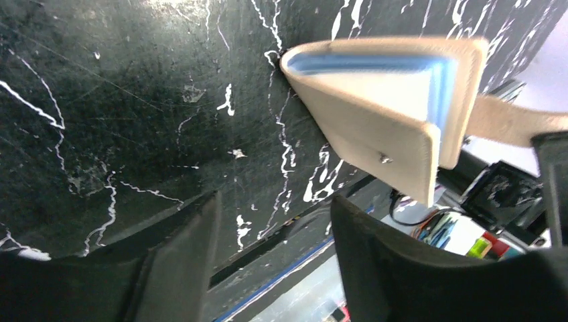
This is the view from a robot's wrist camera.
**Question:** Is the spot at [95, 108] further back in the scene than the spot at [273, 253]?
[A] Yes [B] No
**Answer:** B

**Question:** I'd like the distance from the camera to the spot at [128, 173].
[A] 11.9 centimetres [B] 7.3 centimetres
**Answer:** A

**Question:** Say the depth of the spot at [421, 135].
[A] 3.1 centimetres [B] 11.3 centimetres [C] 6.0 centimetres
**Answer:** B

**Question:** Depth of the spot at [48, 147] from the viewer?
[A] 9.4 centimetres [B] 17.6 centimetres [C] 5.0 centimetres
**Answer:** A

**Question:** How far into the scene is the spot at [20, 241], counting from the camera?
[A] 25.6 centimetres [B] 16.5 centimetres [C] 10.6 centimetres [D] 39.8 centimetres
**Answer:** C

